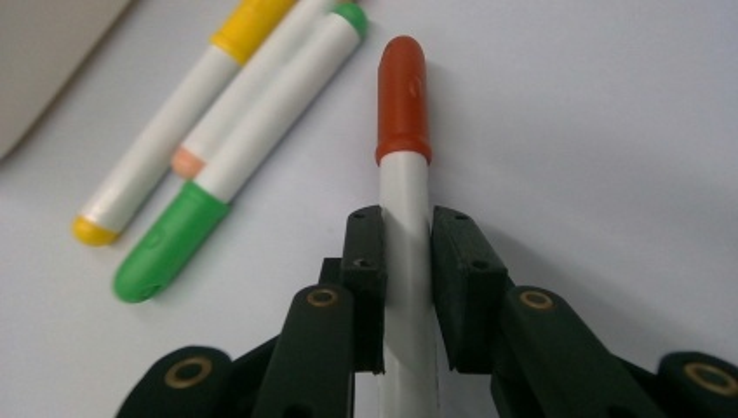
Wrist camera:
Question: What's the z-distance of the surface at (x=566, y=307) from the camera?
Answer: Looking through the camera, the surface at (x=566, y=307) is about 2.5 inches away.

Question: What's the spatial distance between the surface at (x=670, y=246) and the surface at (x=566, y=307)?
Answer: The direct distance between the surface at (x=670, y=246) and the surface at (x=566, y=307) works out to 3.0 inches.

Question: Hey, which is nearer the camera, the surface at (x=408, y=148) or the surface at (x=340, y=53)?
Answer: Measured from the camera, the closer of the surface at (x=408, y=148) and the surface at (x=340, y=53) is the surface at (x=408, y=148).

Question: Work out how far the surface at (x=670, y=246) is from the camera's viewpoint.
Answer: In camera coordinates, the surface at (x=670, y=246) has a depth of 4.4 inches.

